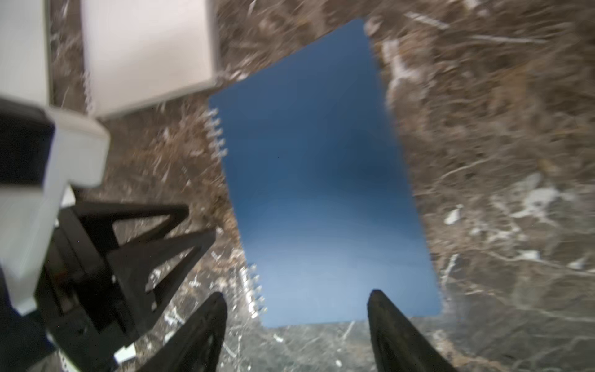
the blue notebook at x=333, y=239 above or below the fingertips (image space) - Above
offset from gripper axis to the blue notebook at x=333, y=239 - Right: 0.031 meters and down: 0.031 meters
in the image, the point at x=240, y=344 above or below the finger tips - Below
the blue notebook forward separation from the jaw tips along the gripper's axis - 0.078 meters
